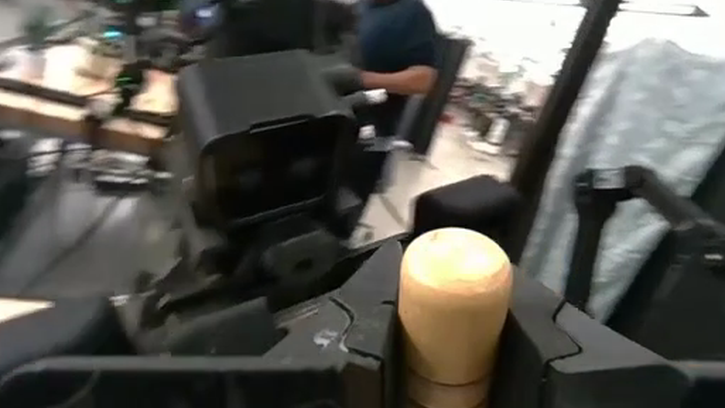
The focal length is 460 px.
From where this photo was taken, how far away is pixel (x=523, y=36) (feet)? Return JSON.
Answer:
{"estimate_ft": 14.8}
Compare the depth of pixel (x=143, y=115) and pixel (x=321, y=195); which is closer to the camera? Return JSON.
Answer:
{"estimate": "pixel (x=321, y=195)"}
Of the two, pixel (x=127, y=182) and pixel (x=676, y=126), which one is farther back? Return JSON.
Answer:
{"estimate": "pixel (x=127, y=182)"}
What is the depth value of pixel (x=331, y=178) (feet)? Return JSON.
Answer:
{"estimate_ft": 0.6}
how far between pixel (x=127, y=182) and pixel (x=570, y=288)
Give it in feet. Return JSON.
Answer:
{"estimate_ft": 8.0}
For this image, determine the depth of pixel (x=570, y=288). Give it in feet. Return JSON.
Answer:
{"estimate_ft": 2.7}
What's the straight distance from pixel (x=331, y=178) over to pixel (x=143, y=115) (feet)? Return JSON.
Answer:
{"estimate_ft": 5.0}
